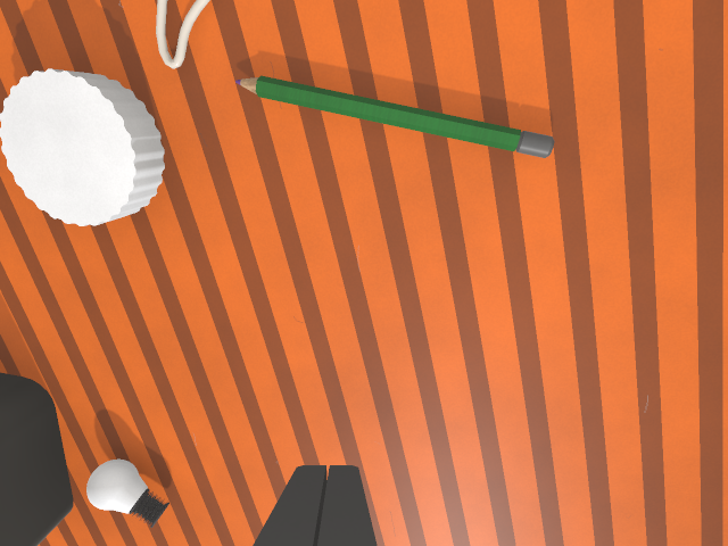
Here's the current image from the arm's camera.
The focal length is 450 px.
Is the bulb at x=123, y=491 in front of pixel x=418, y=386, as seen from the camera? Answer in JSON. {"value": false}
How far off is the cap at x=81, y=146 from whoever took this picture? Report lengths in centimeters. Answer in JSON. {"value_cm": 16.7}
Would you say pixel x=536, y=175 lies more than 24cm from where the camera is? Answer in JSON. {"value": false}
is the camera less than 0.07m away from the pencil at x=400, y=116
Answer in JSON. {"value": false}
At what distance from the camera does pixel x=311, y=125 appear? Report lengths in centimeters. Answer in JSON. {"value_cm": 16.7}
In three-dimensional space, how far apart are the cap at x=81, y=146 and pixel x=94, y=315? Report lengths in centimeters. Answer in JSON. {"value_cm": 8.5}
